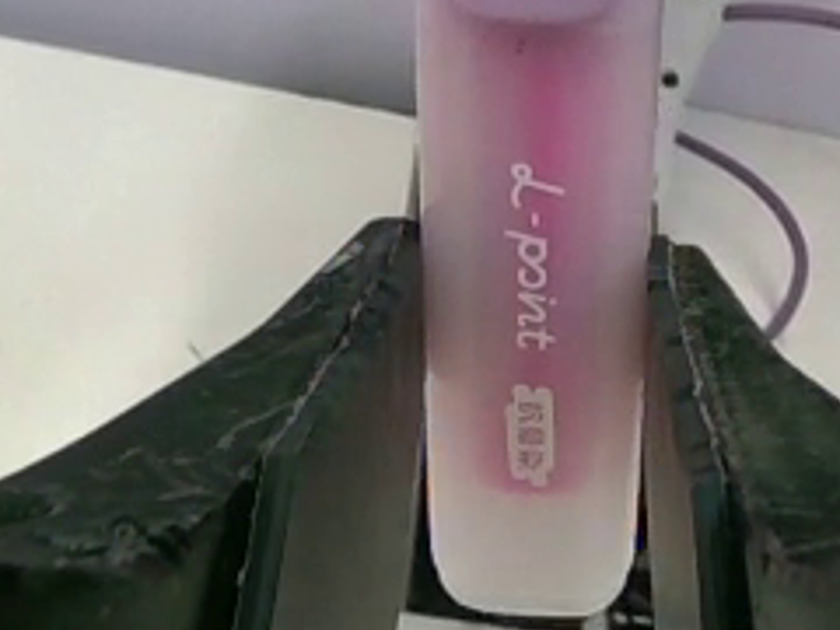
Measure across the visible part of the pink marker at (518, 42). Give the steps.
Physical size ≈ 2.2 cm
Opposite edges: (418, 42), (659, 42)
Size in the image = 659 - 418 = 241 px
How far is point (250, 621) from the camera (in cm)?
7.7
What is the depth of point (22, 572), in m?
0.046
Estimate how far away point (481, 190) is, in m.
0.131
